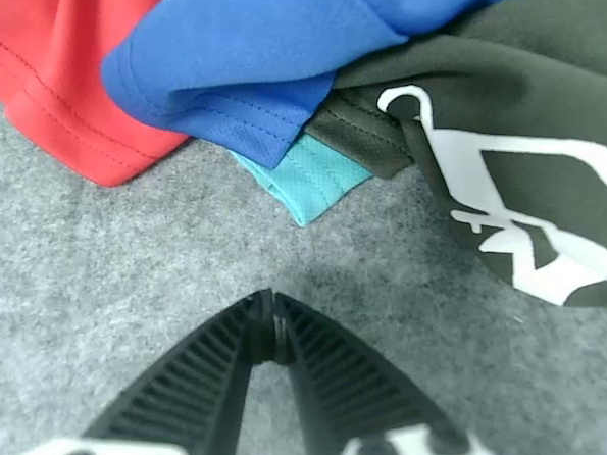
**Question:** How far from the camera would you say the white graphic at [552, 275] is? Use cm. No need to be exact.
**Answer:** 14 centimeters

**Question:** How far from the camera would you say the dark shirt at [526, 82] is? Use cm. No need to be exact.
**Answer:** 10 centimeters

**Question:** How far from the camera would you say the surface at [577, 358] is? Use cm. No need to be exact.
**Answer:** 15 centimeters

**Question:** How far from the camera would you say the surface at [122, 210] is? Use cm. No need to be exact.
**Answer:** 16 centimeters

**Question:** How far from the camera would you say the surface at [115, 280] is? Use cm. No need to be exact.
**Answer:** 16 centimeters

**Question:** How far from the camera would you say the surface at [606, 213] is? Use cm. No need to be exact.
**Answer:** 11 centimeters

